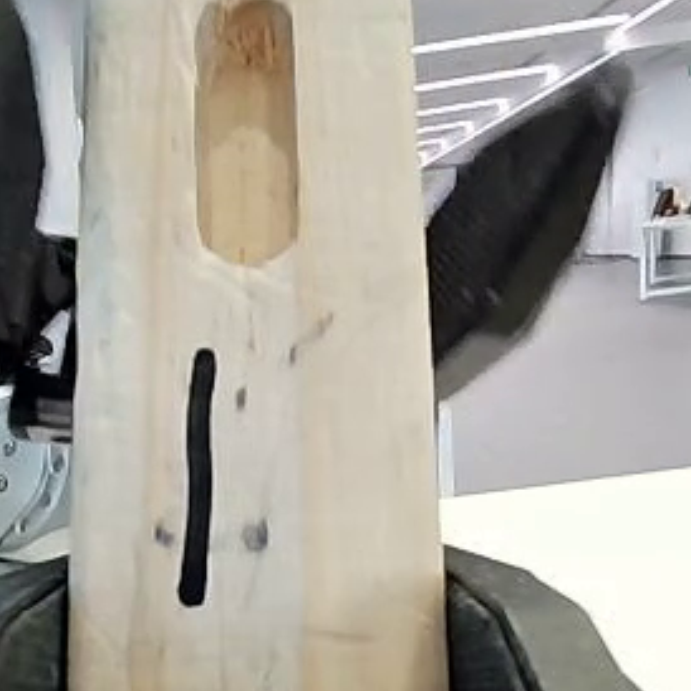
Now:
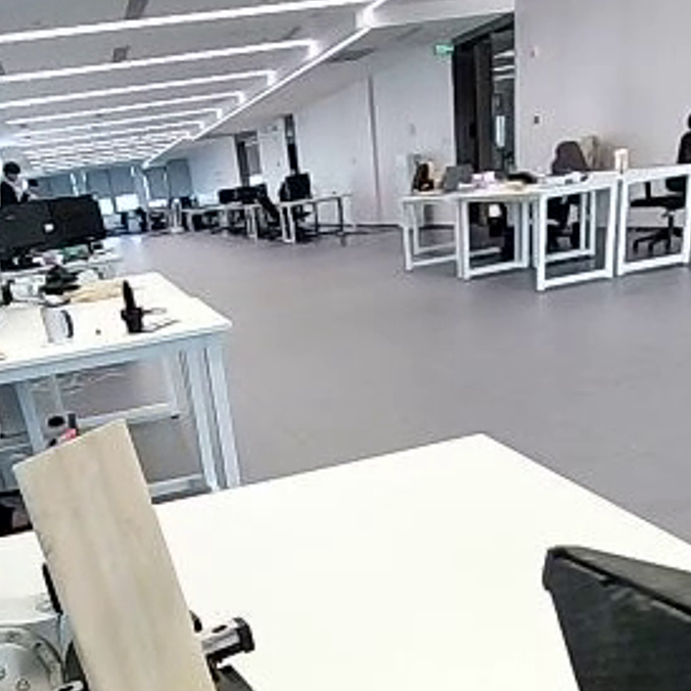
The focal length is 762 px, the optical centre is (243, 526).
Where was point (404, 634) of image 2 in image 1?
out of view
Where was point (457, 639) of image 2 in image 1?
out of view
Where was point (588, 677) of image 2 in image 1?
on the gripper
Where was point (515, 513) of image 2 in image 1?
out of view
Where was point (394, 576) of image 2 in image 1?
out of view
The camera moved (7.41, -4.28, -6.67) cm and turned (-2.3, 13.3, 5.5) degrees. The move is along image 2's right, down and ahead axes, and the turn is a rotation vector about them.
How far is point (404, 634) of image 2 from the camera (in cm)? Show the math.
In image 1: out of view, so can't triangulate
Depth by eye ≈ 58.1 cm
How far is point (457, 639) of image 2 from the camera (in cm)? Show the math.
In image 1: out of view, so can't triangulate
Depth by eye ≈ 56.2 cm
